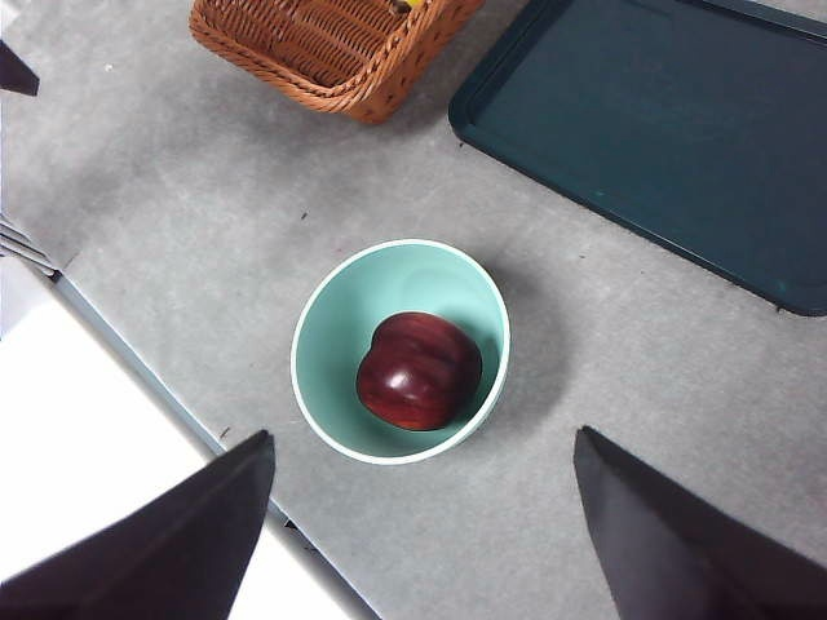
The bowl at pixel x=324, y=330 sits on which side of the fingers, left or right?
Left.
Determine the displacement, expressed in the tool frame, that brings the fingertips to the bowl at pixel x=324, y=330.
56 millimeters left, 58 millimeters down, 198 millimeters forward.
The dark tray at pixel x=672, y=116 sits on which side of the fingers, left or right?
Right.
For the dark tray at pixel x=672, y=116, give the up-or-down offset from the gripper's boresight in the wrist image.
52 millimeters up.
